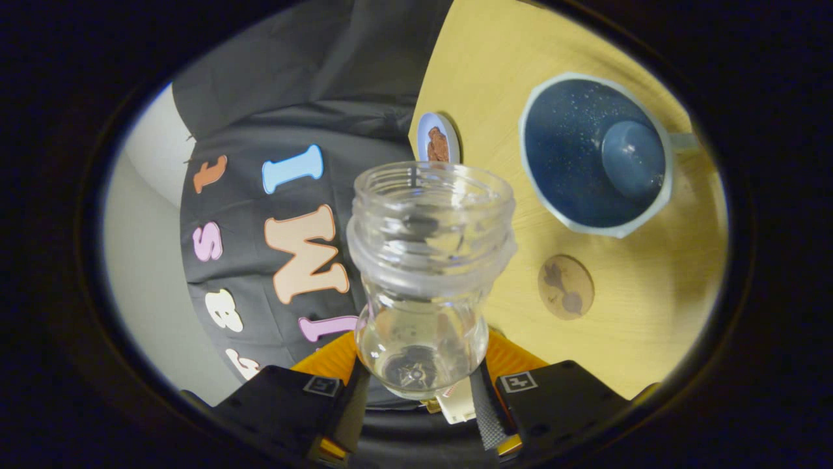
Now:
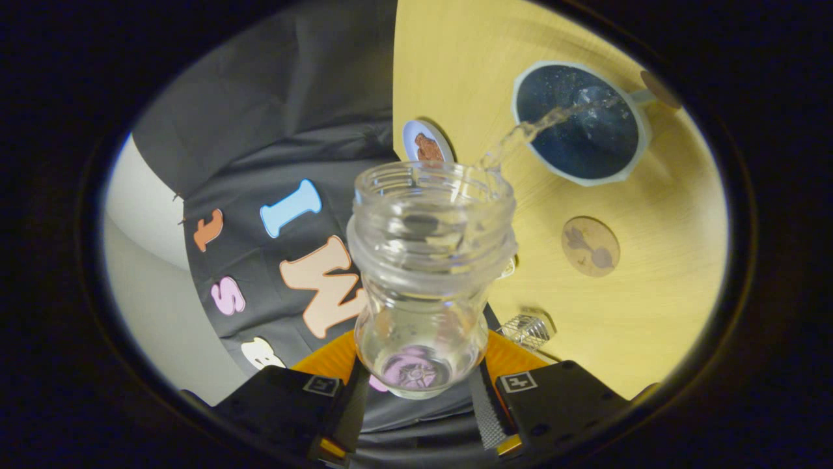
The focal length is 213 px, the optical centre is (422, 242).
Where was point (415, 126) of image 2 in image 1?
[432, 118]
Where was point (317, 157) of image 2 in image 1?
[333, 126]
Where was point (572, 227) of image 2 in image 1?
[553, 263]
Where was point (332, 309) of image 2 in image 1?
[304, 277]
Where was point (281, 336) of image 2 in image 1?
[247, 293]
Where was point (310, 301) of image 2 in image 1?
[285, 264]
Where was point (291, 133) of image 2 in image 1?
[316, 98]
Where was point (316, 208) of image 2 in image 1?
[317, 174]
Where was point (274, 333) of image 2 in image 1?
[241, 288]
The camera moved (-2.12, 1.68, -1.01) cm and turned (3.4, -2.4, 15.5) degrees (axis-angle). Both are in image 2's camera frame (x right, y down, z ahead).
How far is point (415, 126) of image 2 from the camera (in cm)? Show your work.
In image 1: (432, 118)
Lens distortion: too large to triangulate
Depth: about 37.8 cm
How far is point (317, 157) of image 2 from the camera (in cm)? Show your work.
In image 1: (333, 126)
Lens distortion: too large to triangulate
Depth: about 75.3 cm
